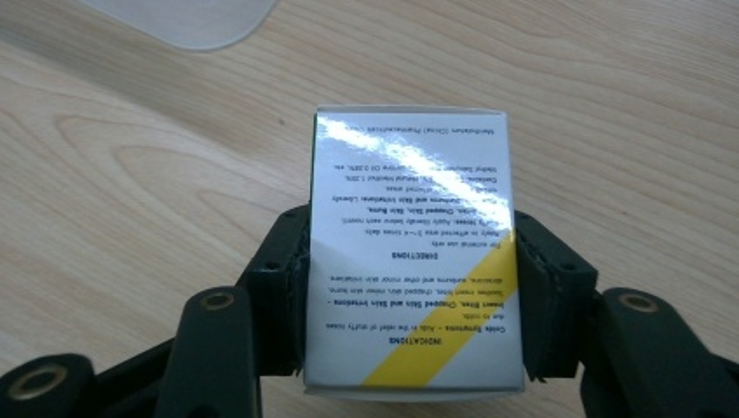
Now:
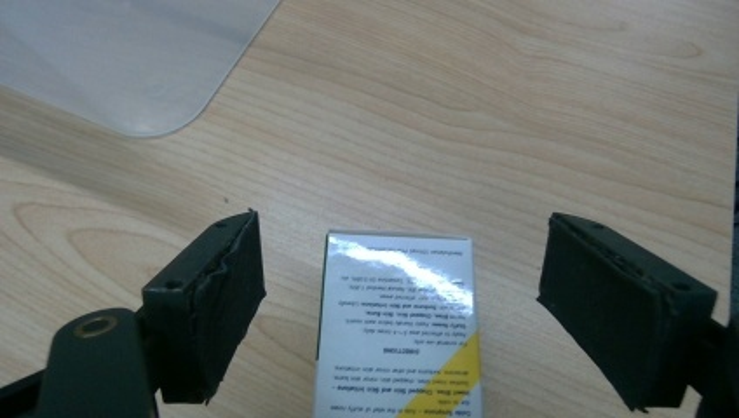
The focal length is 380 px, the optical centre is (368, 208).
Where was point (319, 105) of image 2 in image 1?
[383, 24]
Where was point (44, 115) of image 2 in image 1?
[83, 22]
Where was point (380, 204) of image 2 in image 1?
hidden
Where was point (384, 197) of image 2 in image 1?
hidden
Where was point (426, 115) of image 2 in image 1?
[502, 40]
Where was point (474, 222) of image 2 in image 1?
[555, 159]
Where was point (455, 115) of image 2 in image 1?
[535, 42]
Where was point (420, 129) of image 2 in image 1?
[496, 56]
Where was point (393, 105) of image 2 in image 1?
[465, 27]
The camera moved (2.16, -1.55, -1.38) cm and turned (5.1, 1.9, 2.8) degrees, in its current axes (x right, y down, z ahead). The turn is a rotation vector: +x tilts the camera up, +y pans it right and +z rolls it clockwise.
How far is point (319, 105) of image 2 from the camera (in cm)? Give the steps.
Same point in image 1: (383, 24)
Lens distortion: small
With the camera's turn undone = (383, 24) rotated by (-5.1, -1.9, -2.8) degrees = (362, 64)
Parallax in x = 362 - 319 = 43 px
Pixels from centre = 362 - 368 = -6 px
Depth = (focal length × move right - pixels from centre × move ahead) / parallax = (380 × 2.16 - (-6) × (-1.38)) / 43 = (820.8 - 8.28) / 43 = 812.52 / 43 = 18.9 cm
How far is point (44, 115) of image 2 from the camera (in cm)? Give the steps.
Same point in image 1: (83, 22)
Lens distortion: small
With the camera's turn undone = (83, 22) rotated by (-5.1, -1.9, -2.8) degrees = (66, 72)
Parallax in y = 72 - 115 = -43 px
Pixels from centre = 72 - 208 = -136 px
Depth = (focal length × move down - pixels from centre × move ahead) / parallax = (380 × (-1.55) - (-136) × (-1.38)) / (-43) = (-589 - 187.68) / (-43) = -776.68 / (-43) = 18.1 cm
